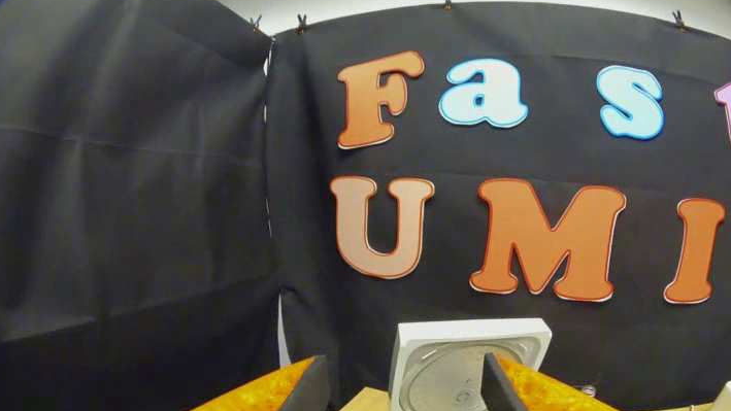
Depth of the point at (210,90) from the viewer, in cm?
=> 86.9 cm
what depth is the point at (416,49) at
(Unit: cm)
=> 88.4 cm
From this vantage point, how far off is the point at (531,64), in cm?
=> 72.9 cm
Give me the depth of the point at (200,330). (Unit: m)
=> 0.747 m
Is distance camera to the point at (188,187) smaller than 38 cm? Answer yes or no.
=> no
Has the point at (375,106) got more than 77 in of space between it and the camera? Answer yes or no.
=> no
